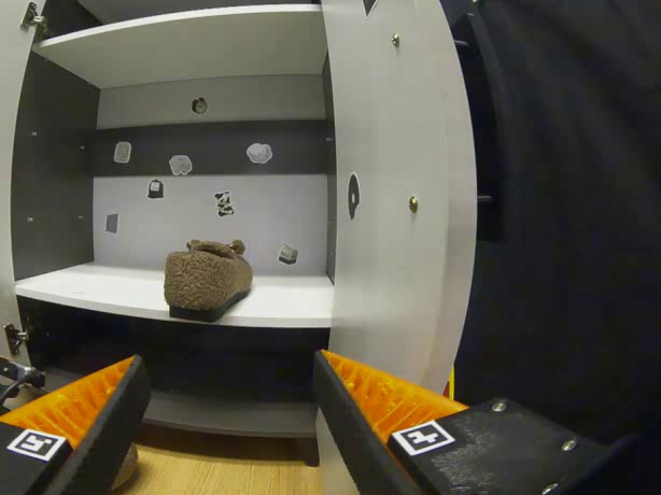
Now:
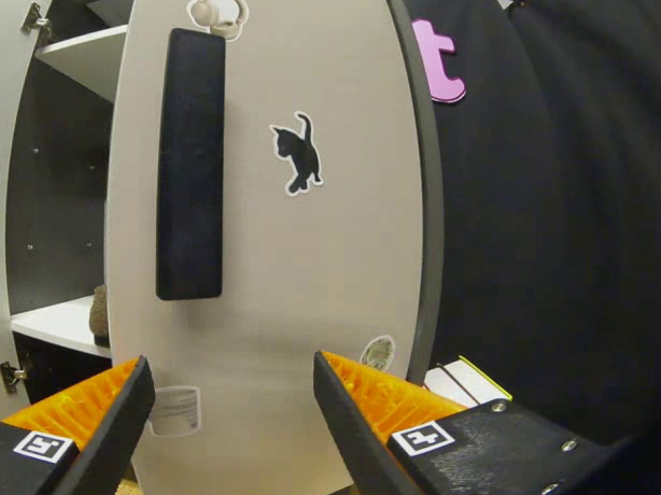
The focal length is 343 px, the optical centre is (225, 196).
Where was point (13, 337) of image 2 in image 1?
[17, 301]
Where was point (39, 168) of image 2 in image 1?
[37, 150]
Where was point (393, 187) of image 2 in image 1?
moved
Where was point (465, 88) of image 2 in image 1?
hidden
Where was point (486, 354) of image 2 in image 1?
hidden
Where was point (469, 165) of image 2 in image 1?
hidden
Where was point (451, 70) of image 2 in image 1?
hidden
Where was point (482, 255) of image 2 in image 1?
hidden
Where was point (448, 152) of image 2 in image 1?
hidden
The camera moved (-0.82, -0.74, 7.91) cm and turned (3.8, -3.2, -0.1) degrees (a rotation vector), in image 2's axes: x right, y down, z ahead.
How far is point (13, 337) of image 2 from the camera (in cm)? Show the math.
Same point in image 1: (17, 301)
Lens distortion: too large to triangulate
Depth by eye: about 38.6 cm
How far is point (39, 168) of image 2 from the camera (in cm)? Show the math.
Same point in image 1: (37, 150)
Lens distortion: too large to triangulate
Depth by eye: about 49.3 cm
